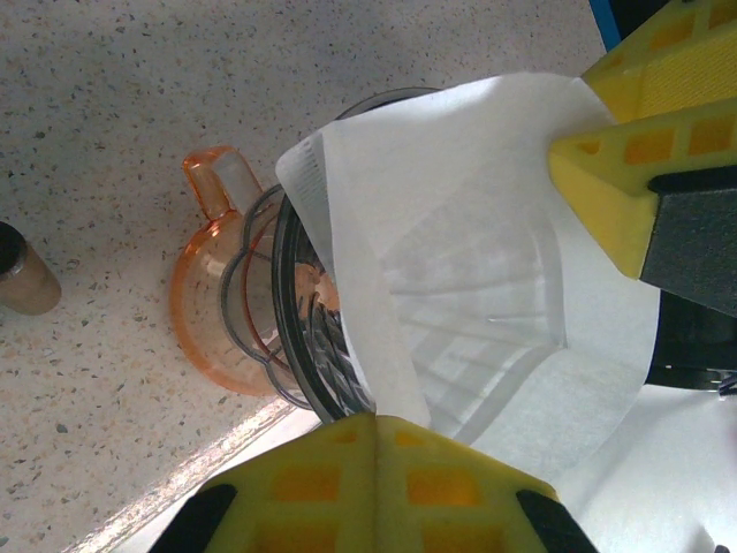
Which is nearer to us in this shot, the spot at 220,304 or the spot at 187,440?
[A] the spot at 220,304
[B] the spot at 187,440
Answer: A
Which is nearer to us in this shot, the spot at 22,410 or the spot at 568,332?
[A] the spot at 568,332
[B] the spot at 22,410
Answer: A
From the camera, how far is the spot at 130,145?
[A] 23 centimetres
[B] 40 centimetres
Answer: A
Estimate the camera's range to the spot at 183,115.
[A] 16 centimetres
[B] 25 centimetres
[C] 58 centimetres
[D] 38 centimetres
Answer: B
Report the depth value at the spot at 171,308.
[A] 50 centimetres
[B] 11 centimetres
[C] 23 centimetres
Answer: C
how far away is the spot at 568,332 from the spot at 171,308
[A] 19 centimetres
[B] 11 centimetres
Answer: A
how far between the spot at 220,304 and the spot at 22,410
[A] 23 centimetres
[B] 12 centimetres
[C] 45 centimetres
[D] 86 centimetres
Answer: B
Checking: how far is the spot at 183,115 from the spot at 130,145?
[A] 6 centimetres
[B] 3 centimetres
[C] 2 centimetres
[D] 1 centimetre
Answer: B
